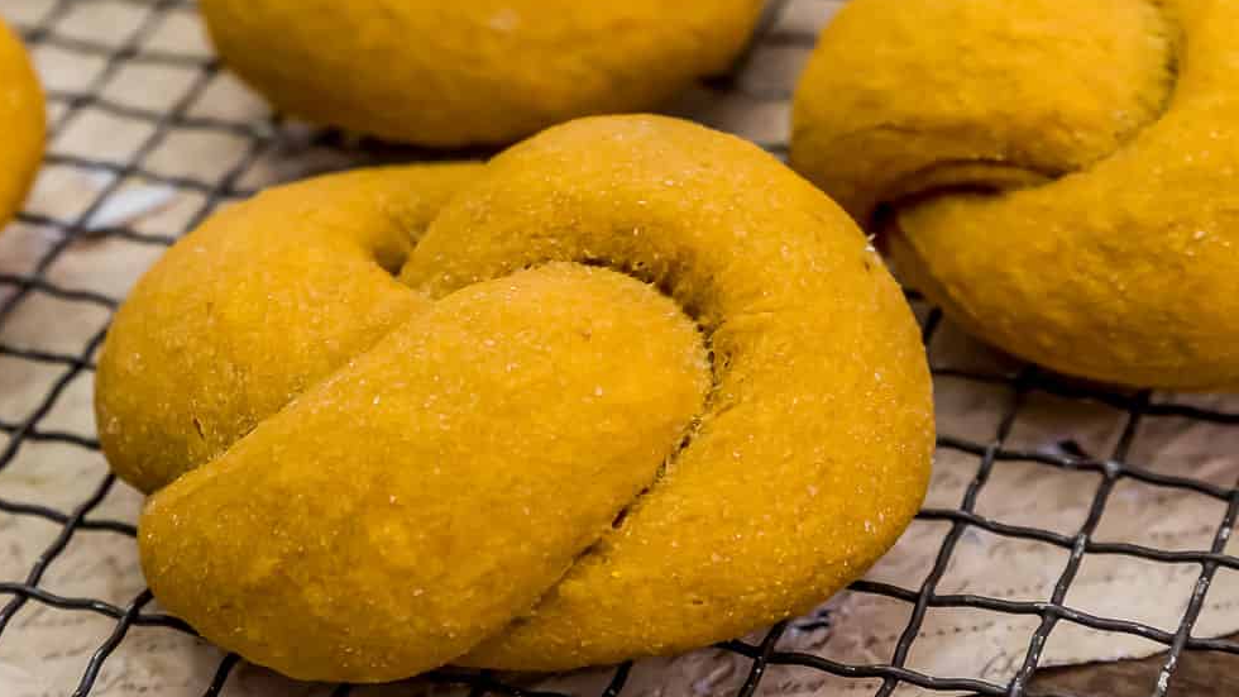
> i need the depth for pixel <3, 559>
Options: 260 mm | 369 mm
369 mm
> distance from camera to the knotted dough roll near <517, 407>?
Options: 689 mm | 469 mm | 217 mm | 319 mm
319 mm
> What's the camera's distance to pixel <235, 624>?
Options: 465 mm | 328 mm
328 mm
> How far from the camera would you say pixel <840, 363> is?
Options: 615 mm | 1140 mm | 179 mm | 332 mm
332 mm
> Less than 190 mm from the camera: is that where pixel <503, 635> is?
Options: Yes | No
No
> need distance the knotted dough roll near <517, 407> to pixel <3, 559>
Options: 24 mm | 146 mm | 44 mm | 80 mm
80 mm
